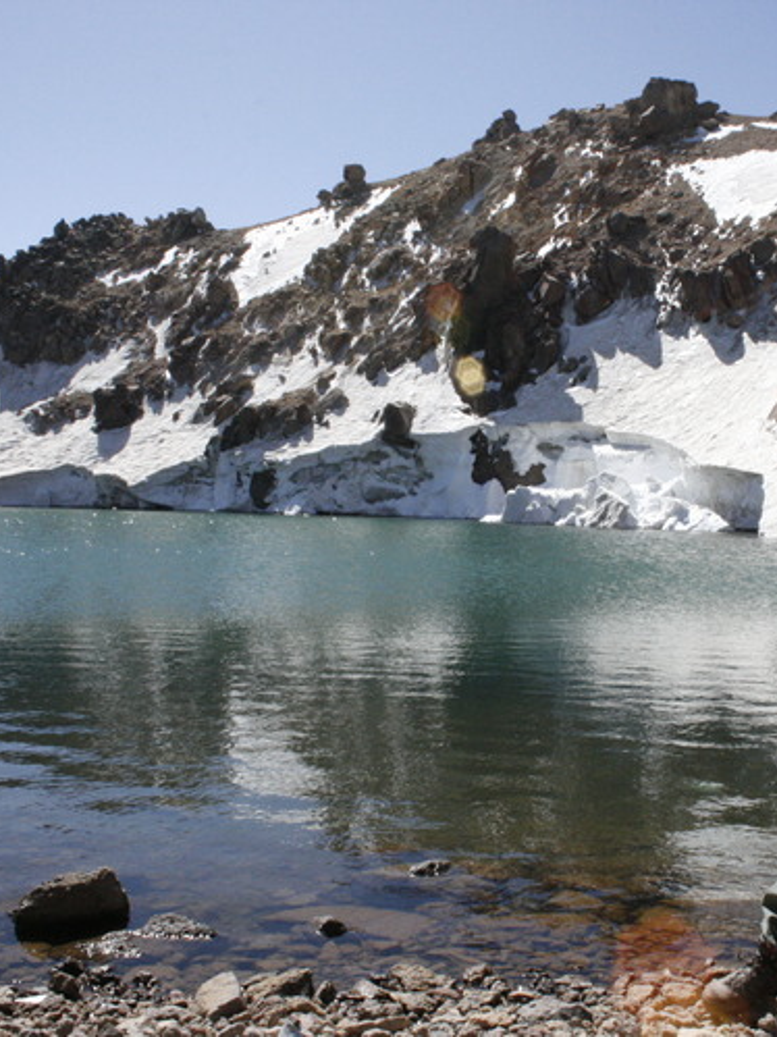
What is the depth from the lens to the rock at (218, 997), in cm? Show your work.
Edge pixels: (192, 997), (245, 997)
True size parallel to the image plane: about 24.4 cm
Size in pixels = 245 - 192 = 53 px
Focal length: about 1070 px
Depth = focal length * true size / size in pixels = 1070 * 24.4 / 53 = 492.6 cm
